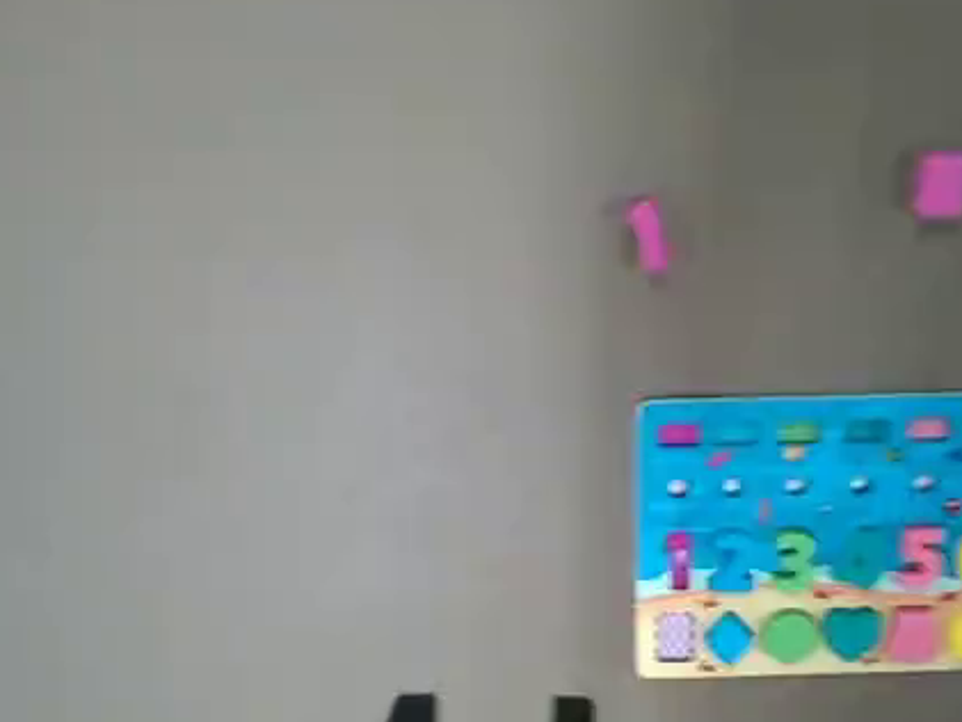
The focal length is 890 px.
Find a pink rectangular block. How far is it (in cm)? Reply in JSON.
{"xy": [942, 197], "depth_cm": 48.6}
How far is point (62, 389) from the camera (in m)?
0.523
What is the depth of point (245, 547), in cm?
54.8
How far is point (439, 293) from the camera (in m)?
0.509
